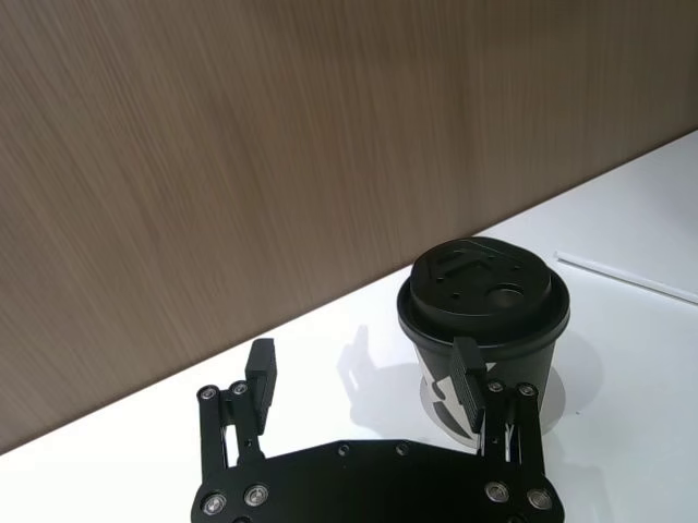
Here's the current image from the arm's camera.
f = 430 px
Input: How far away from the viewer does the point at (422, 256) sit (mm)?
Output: 243 mm.
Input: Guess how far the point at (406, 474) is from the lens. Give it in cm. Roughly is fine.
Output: 11 cm.
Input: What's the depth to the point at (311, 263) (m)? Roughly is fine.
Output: 0.40 m.
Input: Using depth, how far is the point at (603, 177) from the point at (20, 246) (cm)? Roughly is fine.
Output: 62 cm.
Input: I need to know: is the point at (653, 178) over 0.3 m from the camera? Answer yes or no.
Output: Yes.
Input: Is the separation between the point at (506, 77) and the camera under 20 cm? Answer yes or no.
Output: No.
